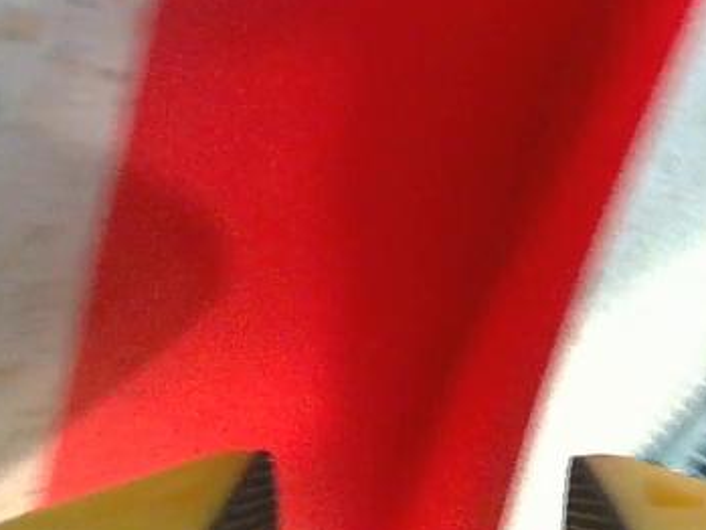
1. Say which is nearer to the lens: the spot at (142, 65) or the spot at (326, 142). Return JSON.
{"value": "spot at (142, 65)"}
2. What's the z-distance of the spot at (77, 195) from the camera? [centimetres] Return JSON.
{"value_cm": 8.4}
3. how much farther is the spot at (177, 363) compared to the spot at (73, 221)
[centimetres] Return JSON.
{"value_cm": 2.5}
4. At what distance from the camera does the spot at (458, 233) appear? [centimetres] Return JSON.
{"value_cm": 15.2}
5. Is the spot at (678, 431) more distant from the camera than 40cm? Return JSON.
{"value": true}
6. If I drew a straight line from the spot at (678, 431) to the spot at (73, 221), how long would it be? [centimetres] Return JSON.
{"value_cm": 61.0}
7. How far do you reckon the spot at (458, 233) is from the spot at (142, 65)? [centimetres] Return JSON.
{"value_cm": 8.3}
